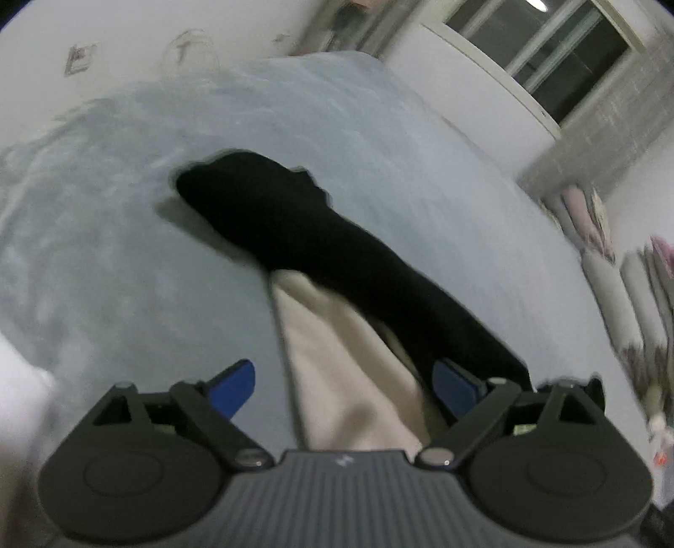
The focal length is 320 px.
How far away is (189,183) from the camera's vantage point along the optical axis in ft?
0.595

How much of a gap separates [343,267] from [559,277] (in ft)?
2.724

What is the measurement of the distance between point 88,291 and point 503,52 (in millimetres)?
2817

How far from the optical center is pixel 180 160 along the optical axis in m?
0.209

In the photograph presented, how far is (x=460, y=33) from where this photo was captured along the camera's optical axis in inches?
66.61

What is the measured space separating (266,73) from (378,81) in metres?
0.630

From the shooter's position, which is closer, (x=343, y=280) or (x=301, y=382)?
(x=301, y=382)

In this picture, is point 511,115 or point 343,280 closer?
point 343,280

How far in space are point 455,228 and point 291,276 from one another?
0.328 metres

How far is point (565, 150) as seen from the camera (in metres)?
1.805

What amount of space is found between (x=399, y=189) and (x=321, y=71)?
43.4 cm

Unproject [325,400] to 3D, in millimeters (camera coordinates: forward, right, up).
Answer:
(172, -10, -62)

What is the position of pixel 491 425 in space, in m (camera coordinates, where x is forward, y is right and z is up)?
(0.069, 0.038, -0.035)

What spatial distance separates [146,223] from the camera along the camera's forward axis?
166 mm

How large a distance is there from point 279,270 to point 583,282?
130.1cm

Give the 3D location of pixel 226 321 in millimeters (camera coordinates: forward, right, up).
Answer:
(170, -67, -17)

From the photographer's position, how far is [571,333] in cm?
55.6

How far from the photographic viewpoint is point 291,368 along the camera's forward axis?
0.586ft

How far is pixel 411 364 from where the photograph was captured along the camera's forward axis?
20.9cm

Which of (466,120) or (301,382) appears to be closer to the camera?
(301,382)

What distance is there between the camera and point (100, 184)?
0.156 meters

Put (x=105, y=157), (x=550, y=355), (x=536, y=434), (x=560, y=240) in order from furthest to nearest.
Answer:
1. (x=560, y=240)
2. (x=550, y=355)
3. (x=105, y=157)
4. (x=536, y=434)

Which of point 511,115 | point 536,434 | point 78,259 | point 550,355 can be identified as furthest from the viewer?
point 511,115
